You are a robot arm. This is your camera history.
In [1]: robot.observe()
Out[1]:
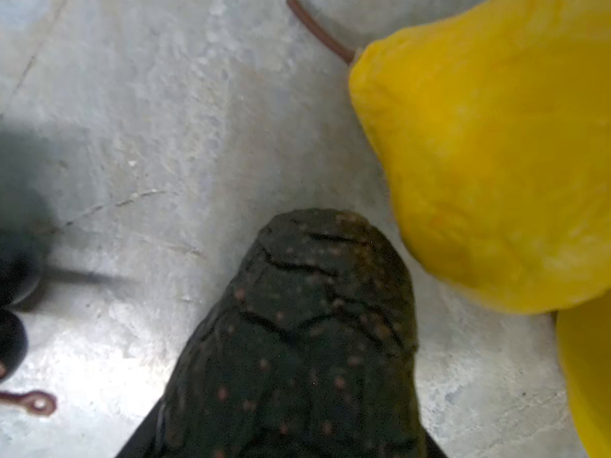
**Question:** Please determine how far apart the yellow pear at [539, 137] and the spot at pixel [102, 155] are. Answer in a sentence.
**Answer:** The distance is about 9.4 centimeters.

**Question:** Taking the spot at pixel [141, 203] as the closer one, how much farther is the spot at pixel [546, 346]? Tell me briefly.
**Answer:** 2.8 centimeters, approximately.

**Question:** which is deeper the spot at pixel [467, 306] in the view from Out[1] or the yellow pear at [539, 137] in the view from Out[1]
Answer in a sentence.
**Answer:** My answer is the spot at pixel [467, 306] in the view from Out[1].

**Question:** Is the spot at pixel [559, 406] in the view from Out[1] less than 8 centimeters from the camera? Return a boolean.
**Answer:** false

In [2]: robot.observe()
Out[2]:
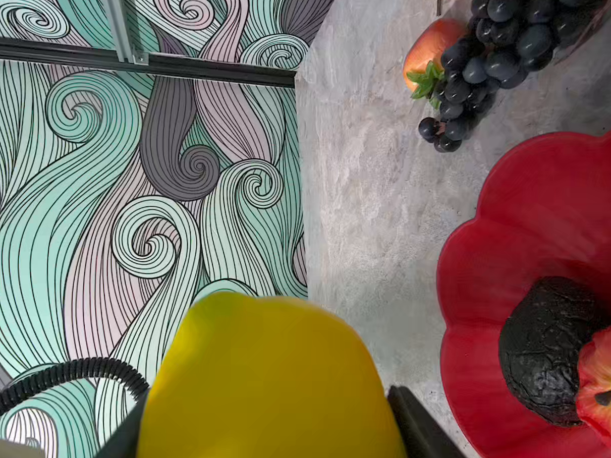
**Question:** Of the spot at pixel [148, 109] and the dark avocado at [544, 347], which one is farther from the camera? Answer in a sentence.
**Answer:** The spot at pixel [148, 109] sits farther back.

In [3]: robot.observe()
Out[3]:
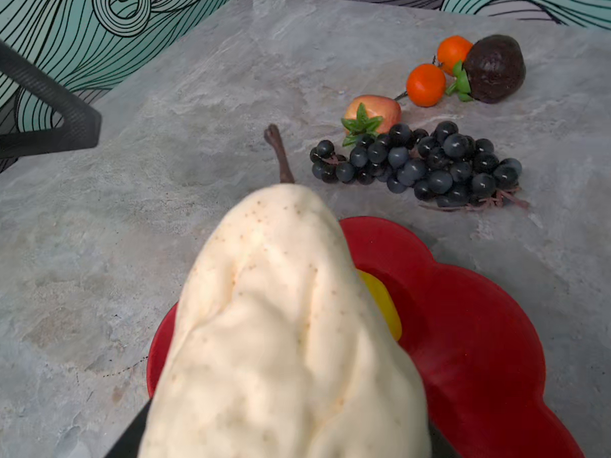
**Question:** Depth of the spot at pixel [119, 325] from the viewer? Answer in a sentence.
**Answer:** That's 31.3 centimeters.

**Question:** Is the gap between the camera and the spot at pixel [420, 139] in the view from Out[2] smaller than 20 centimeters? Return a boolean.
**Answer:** false

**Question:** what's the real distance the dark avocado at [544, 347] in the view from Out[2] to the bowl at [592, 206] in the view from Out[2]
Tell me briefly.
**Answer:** Somewhere around 8.4 centimeters.

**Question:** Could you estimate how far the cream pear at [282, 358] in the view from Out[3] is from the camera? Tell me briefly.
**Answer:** Looks like 6.2 centimeters.

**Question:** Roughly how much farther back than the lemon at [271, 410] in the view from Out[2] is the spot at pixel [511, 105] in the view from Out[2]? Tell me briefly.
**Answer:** Roughly 22.0 centimeters.

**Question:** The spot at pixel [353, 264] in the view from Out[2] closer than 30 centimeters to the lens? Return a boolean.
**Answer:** false

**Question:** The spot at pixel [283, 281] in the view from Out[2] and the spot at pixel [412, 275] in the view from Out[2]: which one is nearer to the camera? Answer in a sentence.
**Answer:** It's the spot at pixel [412, 275] in the view from Out[2].

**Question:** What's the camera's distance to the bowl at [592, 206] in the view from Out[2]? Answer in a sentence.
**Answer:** The bowl at [592, 206] in the view from Out[2] sits about 21.9 centimeters away.

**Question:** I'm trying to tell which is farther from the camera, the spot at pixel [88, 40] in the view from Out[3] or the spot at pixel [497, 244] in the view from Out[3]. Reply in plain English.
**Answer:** Looks like the spot at pixel [88, 40] in the view from Out[3].

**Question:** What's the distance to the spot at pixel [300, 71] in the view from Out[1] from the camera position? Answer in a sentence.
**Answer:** It's 8.7 centimeters away.

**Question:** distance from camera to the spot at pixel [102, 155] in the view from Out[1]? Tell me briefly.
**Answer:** Approximately 8.6 centimeters.

